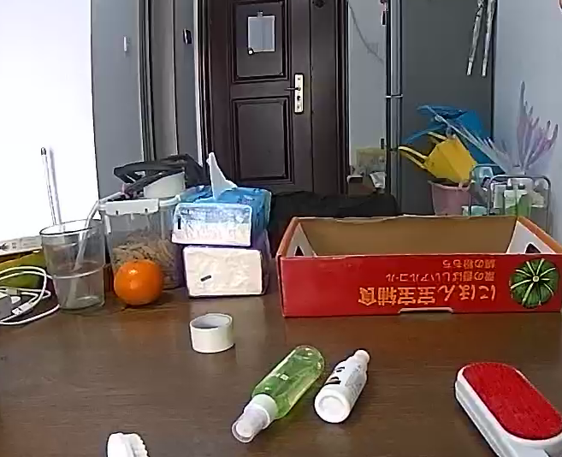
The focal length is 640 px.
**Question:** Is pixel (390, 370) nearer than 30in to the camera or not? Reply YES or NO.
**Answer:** YES.

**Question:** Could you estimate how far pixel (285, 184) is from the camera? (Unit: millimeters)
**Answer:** About 5164mm.

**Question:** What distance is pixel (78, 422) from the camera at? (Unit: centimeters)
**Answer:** About 50.6cm.

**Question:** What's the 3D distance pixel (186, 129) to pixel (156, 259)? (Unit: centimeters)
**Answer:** About 399.7cm.

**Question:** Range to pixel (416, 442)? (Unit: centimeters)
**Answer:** About 43.7cm.

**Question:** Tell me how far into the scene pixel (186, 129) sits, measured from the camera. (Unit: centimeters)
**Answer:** About 473.2cm.

